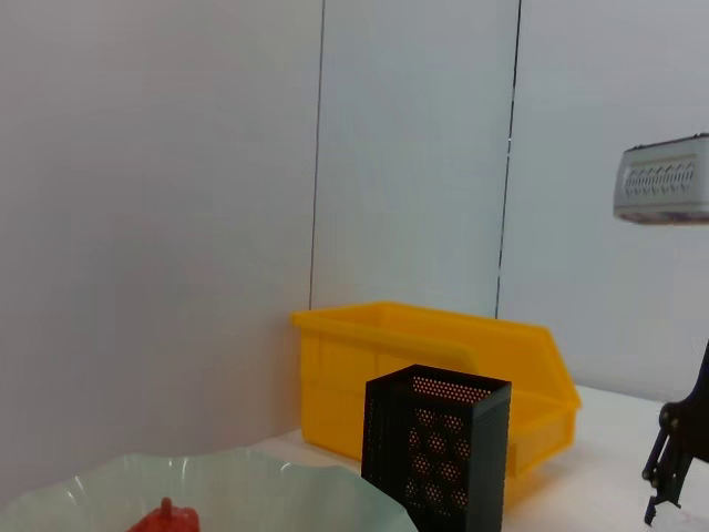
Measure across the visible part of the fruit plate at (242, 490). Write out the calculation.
Physical size ≈ 18.9 cm
Opposite edges: (40, 490), (377, 490)
Size in pixels = 377 - 40 = 337 px
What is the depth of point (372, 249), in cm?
73.2
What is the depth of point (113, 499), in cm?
39.9
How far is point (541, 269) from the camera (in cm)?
94.0
